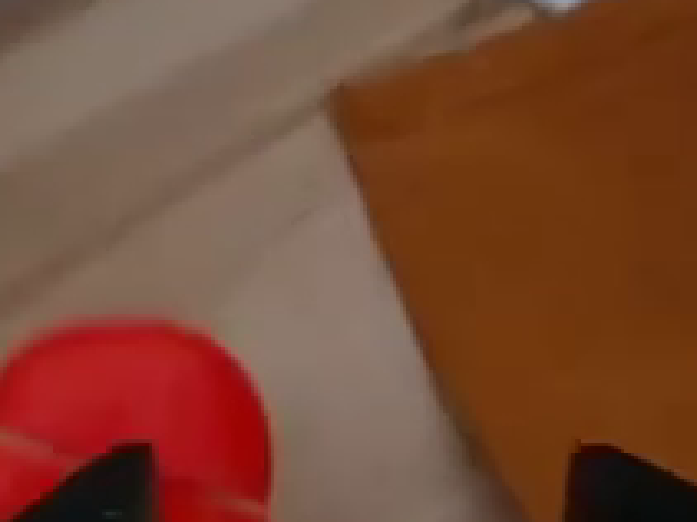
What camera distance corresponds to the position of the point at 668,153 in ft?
0.820

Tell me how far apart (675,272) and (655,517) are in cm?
16.5

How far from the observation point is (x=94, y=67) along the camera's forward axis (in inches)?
9.57

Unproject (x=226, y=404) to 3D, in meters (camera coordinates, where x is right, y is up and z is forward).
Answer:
(-0.021, -0.025, 0.183)

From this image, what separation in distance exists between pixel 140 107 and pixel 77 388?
85 mm

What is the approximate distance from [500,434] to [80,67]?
0.410 ft

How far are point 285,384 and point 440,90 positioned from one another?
0.077 m

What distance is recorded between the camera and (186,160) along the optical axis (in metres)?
0.242

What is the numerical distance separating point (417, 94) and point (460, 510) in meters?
0.095

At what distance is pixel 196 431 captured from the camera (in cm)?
17.9

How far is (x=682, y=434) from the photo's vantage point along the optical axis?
23.6 cm

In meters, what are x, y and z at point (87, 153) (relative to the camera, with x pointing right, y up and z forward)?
(-0.059, 0.024, 0.239)

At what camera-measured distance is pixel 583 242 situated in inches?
9.72

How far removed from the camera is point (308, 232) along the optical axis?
0.798 ft

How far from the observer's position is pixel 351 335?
0.788 feet

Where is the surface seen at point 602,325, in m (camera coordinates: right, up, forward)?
(0.056, -0.015, 0.242)

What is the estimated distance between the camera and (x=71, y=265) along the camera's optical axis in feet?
0.766

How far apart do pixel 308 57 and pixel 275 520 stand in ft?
0.347
